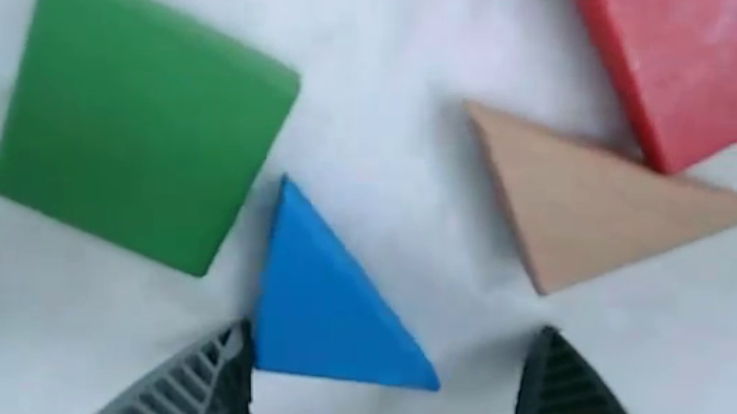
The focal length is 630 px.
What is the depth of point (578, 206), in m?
0.100
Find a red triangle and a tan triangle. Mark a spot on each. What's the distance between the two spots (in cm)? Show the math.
Red triangle: at (655, 16), depth ≈ 8.7 cm
Tan triangle: at (584, 206), depth ≈ 10.0 cm
Difference across the image ≈ 2.6 cm
Depth difference = 10.0 − 8.7 = 1.3 cm
Distance = √(difference across the image² + depth difference²) = √(2.6² + 1.3²) = 2.9 cm
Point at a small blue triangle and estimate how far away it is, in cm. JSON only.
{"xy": [324, 303], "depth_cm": 11.3}
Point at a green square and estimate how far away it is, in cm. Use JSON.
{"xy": [141, 116], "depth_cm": 9.4}
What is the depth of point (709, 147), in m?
0.094
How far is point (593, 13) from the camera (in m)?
0.090
